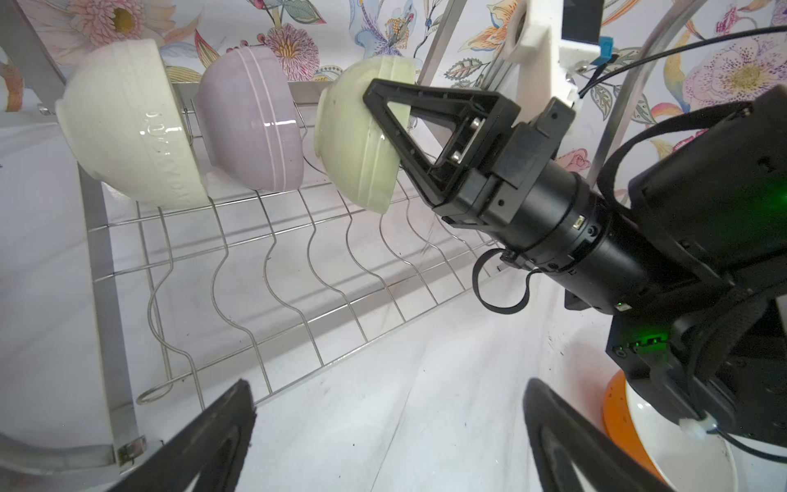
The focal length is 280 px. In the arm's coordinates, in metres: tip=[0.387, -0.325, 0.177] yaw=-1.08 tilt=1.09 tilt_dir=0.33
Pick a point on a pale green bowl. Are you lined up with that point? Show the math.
Pale green bowl: at (353, 140)
Where the gripper would land, going straight down: (326, 424)
Error right in the image ~ -0.018 m, ignoring height (the point only appears right of the landing spot because of the viewpoint)
Error up in the image ~ 0.147 m
Image right, in the arm's axes = (cos(yaw), sin(yaw)) = (cos(-1.08), sin(-1.08)) = (0.471, -0.882)
Image up, in the arm's axes = (-sin(yaw), cos(yaw)) = (0.882, 0.471)
Move = error right * image right + error up * image up = -0.018 * (0.471, -0.882) + 0.147 * (0.882, 0.471) = (0.121, 0.085) m
Goal = tip + move = (0.387, -0.325) + (0.121, 0.085) = (0.508, -0.240) m
Length of the move = sqrt(0.121**2 + 0.085**2) = 0.148 m
Lined up (within 0.02 m)? 0.148 >= 0.02, so no
